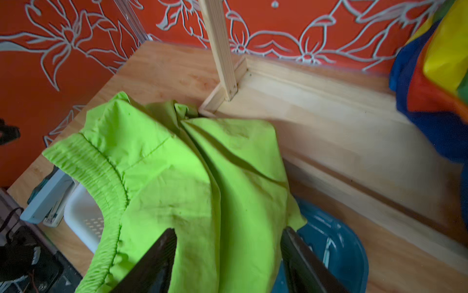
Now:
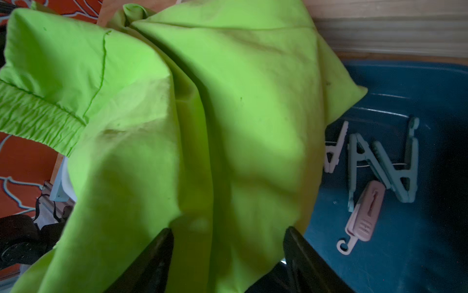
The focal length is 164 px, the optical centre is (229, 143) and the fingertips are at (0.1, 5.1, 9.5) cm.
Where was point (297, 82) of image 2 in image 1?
[276, 218]
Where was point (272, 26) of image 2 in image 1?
[268, 175]
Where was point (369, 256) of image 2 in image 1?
out of view
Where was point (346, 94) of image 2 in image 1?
[297, 223]
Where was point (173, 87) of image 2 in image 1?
[211, 192]
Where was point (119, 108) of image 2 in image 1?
[169, 189]
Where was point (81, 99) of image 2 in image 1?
[125, 158]
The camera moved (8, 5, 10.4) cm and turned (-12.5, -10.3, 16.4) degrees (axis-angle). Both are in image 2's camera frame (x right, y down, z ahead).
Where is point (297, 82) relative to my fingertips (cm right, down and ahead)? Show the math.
Match in image 1: (276, 218)
Lens distortion: small, but non-square pixels can throw off triangulation
Depth ≈ 11.5 cm
Right of the camera ≈ 4.8 cm
Down from the camera ≈ -4.0 cm
Offset = (right, down, depth) - fingertips = (4.8, -4.0, 11.5) - (0.1, 5.1, 9.5) = (4.7, -9.1, 2.0) cm
Between the fingers? no
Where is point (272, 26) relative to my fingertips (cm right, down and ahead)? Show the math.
Match in image 1: (268, 175)
Lens distortion: small, but non-square pixels can throw off triangulation
Depth ≈ 13.1 cm
Right of the camera ≈ 3.5 cm
Down from the camera ≈ -8.7 cm
Offset = (right, down, depth) - fingertips = (3.5, -8.7, 13.1) - (0.1, 5.1, 9.5) = (3.4, -13.8, 3.6) cm
Between the fingers? no
